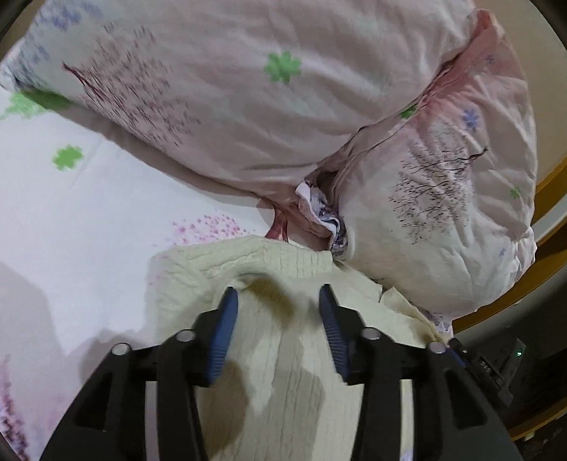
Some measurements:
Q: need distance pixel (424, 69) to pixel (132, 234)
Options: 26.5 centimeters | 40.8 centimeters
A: 26.5 centimeters
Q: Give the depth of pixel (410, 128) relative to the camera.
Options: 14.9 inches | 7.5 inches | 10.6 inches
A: 7.5 inches
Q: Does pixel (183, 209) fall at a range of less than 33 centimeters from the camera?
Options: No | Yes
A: Yes
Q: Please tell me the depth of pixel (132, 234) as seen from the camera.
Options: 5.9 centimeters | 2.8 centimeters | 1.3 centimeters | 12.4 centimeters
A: 12.4 centimeters
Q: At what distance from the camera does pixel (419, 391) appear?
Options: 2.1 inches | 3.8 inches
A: 2.1 inches
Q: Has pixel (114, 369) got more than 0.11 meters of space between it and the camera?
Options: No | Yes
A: No
